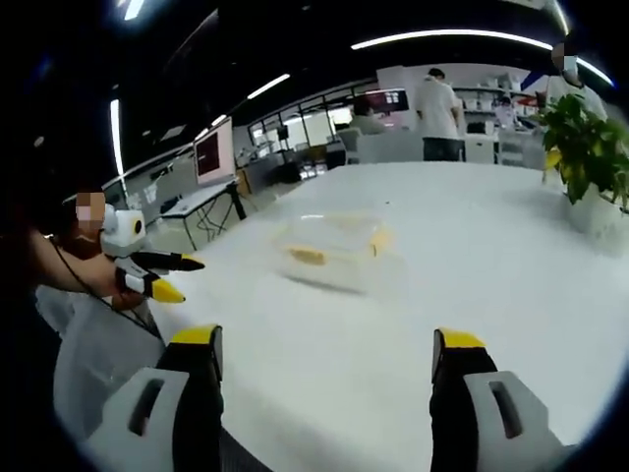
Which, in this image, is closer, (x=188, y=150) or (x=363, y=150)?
(x=363, y=150)

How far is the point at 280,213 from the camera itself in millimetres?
696

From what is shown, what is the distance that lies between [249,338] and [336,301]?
13.7 cm

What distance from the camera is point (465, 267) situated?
26.8 cm

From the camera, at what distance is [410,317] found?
230 millimetres

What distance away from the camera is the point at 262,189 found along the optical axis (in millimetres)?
5139

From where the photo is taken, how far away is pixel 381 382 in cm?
16.9

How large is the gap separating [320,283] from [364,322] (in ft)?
0.354

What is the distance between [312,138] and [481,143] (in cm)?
438.5

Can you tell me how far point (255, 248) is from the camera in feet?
1.658

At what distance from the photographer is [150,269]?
10.82 inches

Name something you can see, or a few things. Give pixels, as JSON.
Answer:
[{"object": "plant", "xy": [590, 147]}, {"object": "container", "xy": [334, 246]}]

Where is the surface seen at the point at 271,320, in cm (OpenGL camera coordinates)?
(-7.4, -11.6, -28.3)

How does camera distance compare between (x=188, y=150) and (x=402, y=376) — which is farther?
(x=188, y=150)

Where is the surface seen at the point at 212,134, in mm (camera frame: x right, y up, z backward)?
(-460, 446, -704)

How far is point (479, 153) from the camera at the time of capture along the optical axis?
204.8cm

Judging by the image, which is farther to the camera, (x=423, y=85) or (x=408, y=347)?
(x=423, y=85)

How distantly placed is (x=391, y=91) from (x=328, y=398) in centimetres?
379.2
